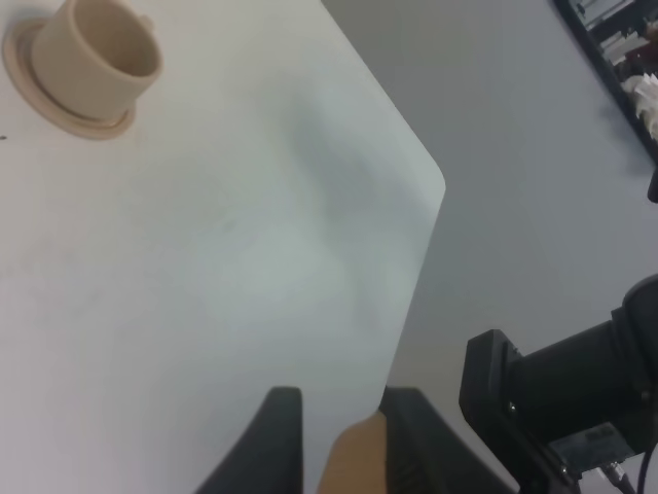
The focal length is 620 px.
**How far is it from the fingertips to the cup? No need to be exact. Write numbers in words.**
twenty-four centimetres

